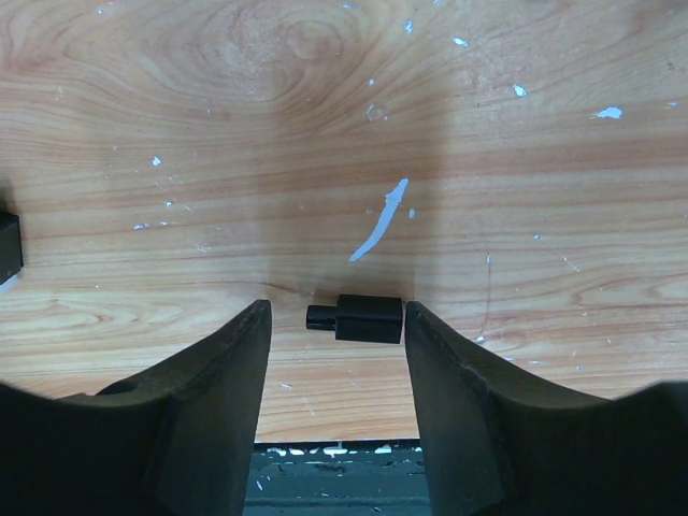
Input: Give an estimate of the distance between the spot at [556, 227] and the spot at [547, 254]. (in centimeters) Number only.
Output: 1.0
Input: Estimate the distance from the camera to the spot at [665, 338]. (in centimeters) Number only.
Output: 15.2
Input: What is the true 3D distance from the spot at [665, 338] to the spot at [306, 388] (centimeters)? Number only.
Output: 13.9
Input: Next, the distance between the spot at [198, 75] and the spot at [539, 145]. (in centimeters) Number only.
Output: 9.9
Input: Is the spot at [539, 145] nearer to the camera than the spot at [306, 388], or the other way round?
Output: spot at [539, 145]
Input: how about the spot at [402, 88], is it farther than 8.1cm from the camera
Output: Yep.
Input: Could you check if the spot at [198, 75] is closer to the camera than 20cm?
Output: Yep.
